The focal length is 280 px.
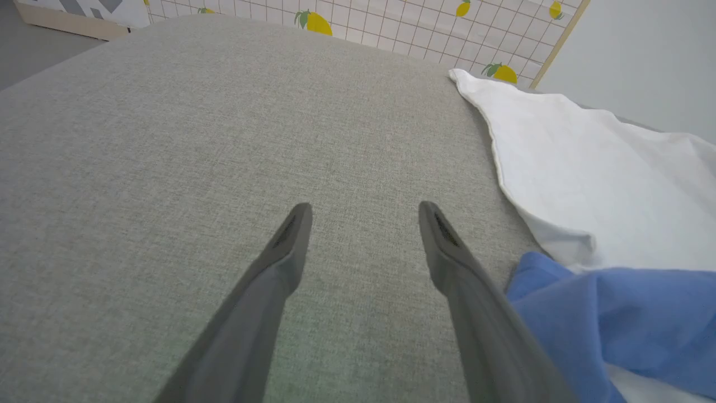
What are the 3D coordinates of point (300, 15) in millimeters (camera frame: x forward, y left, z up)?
(814, 170, 531)

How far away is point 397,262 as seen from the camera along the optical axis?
0.150 meters

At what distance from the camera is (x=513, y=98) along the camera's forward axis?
30.5cm

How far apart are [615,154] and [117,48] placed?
20.09 inches

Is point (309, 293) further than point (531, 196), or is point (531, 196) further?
point (531, 196)

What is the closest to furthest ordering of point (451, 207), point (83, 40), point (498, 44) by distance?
1. point (451, 207)
2. point (498, 44)
3. point (83, 40)

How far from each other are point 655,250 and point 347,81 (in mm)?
282

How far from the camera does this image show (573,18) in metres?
0.710

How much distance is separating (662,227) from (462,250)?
0.749ft

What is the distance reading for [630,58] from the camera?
0.858 m

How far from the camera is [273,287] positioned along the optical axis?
7.8 cm

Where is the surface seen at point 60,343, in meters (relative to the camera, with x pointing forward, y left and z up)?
(0.102, 0.119, -0.061)

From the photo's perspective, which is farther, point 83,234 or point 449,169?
point 449,169

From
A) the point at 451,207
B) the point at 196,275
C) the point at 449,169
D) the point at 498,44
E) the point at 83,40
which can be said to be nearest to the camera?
the point at 196,275

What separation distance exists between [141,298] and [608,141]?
16.08 inches

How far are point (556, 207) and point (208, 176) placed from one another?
0.232 m

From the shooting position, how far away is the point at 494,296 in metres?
0.073

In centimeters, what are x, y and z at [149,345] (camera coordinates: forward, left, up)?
(10.7, 8.5, -6.2)

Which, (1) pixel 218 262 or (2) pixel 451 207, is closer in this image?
(1) pixel 218 262

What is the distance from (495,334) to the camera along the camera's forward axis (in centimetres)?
6.5

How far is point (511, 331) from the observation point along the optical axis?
64mm

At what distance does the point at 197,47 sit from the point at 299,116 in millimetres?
166

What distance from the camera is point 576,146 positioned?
25.5 cm
